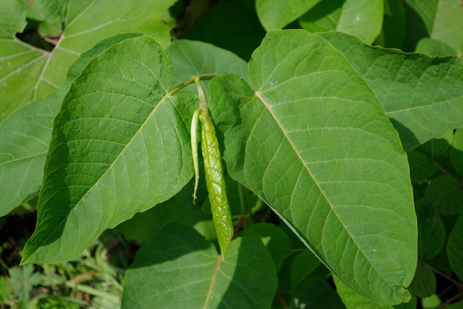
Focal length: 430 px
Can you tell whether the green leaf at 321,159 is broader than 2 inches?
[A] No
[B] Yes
[B] Yes
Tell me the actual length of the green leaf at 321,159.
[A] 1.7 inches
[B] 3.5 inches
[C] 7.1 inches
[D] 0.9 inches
[C] 7.1 inches
